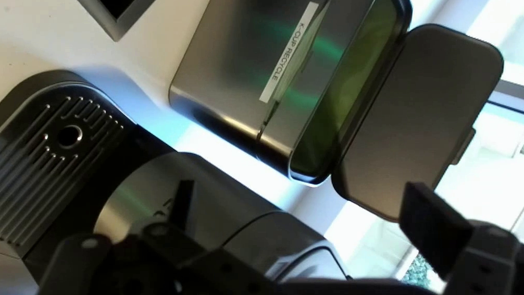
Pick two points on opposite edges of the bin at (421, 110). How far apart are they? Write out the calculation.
True size: about 35.2 cm
Opposite edges: (205, 10), (471, 136)
Size in pixels = sqrt((471 - 205)^2 + (136 - 10)^2) = 294 px
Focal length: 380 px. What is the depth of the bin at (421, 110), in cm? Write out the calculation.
Distance = focal length * true size / size in pixels = 380 * 35.2 / 294 = 45.5 cm
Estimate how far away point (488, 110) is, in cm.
115.3
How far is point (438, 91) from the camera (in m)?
0.44
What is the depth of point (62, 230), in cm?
43.3
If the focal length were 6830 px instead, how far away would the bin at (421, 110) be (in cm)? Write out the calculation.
Distance = focal length * true size / size in pixels = 6830 * 35.2 / 294 = 817.7 cm
